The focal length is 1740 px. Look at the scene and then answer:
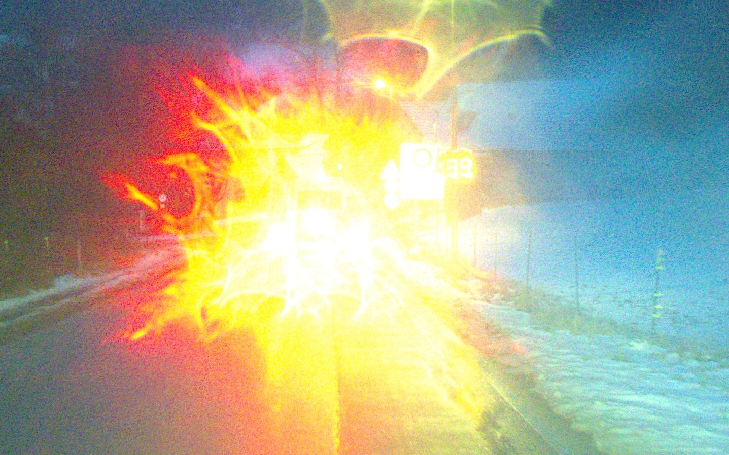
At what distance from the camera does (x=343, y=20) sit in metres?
50.0

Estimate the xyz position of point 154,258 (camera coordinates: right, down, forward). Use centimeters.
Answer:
(-717, 105, 5934)

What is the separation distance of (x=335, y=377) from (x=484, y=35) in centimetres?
3601

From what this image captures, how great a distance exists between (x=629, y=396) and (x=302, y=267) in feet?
56.2

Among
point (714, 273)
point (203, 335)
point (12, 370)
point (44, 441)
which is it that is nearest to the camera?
point (44, 441)

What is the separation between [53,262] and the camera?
145 feet

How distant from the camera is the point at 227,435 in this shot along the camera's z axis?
1080 cm

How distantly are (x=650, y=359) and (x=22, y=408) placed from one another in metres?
6.64

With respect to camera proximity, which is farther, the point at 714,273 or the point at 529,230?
the point at 529,230

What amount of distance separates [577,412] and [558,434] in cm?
145

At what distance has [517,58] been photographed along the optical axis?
50184 mm

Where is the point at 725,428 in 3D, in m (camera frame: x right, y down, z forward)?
(2.30, 1.28, 11.08)

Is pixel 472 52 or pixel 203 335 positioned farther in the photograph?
pixel 472 52

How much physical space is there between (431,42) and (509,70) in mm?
2376

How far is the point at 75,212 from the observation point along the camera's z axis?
1886 inches

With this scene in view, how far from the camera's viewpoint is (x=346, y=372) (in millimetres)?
15221

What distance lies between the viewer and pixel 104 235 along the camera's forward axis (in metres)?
50.5

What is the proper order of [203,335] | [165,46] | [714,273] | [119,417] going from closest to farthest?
1. [119,417]
2. [203,335]
3. [714,273]
4. [165,46]

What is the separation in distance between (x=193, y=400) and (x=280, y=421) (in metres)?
1.62

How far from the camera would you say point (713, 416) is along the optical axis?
11845mm

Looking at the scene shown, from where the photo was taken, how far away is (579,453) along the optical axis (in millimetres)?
10178

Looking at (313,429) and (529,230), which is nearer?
(313,429)

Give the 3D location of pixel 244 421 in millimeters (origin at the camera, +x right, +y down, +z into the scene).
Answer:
(-775, 1245, 11213)
